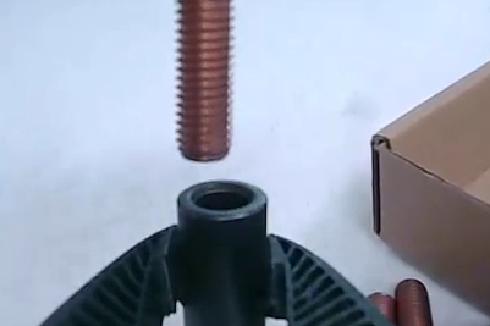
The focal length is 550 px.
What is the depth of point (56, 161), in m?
0.294
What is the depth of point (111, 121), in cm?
32.3
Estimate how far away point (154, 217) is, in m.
0.244
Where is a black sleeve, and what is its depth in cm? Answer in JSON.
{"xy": [220, 268], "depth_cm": 12.0}
